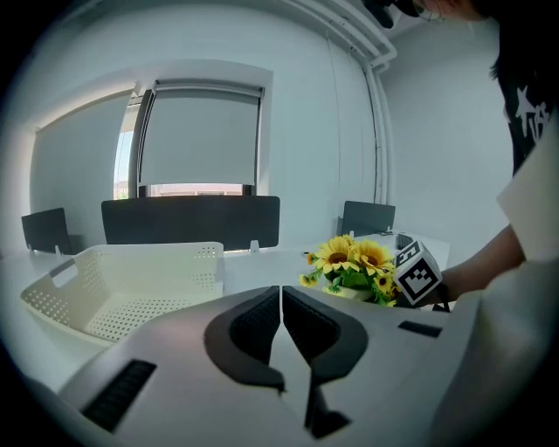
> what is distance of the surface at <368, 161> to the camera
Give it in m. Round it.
0.97 meters
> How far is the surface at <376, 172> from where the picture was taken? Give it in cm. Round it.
103 centimeters
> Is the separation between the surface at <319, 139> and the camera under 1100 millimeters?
yes
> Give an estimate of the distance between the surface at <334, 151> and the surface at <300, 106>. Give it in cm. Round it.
36 centimeters
